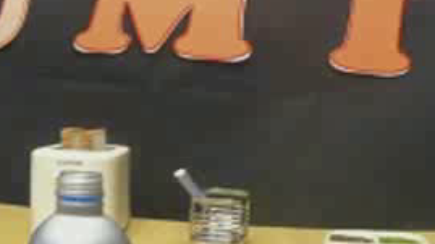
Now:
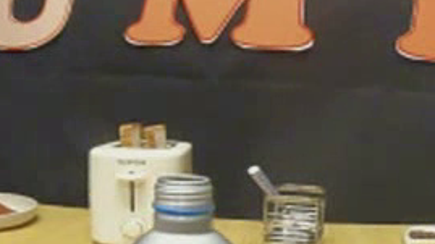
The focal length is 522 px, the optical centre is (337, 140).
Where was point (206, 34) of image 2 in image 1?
[149, 44]
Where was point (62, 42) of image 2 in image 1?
[15, 48]
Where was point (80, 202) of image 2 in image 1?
[22, 200]
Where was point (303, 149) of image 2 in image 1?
[233, 155]
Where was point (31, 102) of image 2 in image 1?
out of view
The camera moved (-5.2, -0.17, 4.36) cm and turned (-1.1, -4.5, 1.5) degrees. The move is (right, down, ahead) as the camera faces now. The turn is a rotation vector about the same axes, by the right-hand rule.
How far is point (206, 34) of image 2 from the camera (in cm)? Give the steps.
Same point in image 1: (149, 44)
Lens distortion: too large to triangulate
Depth by eye ≈ 93.2 cm
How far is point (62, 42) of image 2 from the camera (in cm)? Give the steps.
Same point in image 1: (15, 48)
Lens distortion: too large to triangulate
Depth by eye ≈ 92.7 cm
